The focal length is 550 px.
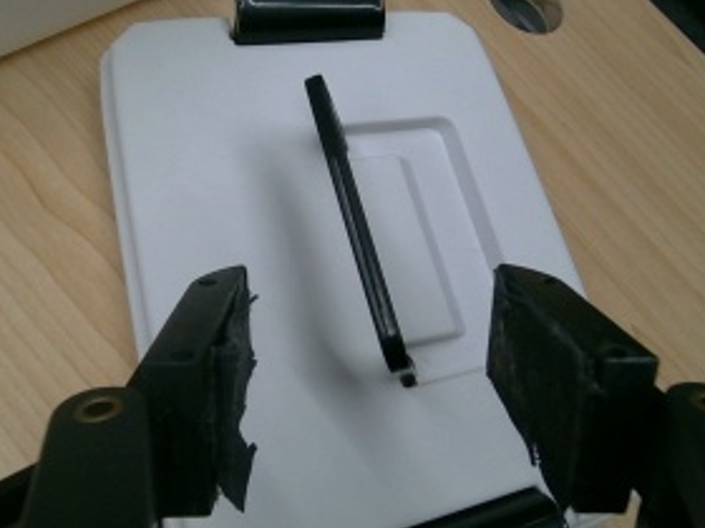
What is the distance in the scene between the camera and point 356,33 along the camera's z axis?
250 millimetres

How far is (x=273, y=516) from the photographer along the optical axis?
17.0 cm

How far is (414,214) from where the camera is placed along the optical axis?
0.754 feet

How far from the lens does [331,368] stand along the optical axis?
192 mm

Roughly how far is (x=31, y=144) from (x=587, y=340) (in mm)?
227

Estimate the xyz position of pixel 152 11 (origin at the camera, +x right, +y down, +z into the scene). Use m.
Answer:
(-0.096, -0.122, 0.258)

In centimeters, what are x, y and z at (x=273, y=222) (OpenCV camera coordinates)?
(-3.0, -1.6, 20.7)

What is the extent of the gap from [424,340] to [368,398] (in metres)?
0.032

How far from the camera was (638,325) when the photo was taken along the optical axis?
271 mm

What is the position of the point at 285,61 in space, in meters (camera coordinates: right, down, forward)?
(-0.029, -0.088, 0.236)

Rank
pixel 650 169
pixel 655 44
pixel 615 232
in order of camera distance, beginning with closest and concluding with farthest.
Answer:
1. pixel 615 232
2. pixel 650 169
3. pixel 655 44

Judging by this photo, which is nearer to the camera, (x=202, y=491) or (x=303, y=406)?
(x=202, y=491)

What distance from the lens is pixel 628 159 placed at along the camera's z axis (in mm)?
310

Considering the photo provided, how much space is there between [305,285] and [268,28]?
0.377 ft

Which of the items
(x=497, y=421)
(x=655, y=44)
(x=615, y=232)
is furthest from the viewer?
(x=655, y=44)

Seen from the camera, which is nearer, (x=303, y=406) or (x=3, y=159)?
(x=303, y=406)

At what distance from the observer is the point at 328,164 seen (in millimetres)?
209

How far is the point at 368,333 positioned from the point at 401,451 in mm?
43

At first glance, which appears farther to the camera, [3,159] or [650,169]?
[650,169]

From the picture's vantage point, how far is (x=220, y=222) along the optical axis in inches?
7.95

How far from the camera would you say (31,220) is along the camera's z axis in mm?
209

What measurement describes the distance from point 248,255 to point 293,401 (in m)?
0.055

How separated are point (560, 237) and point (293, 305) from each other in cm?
12.3
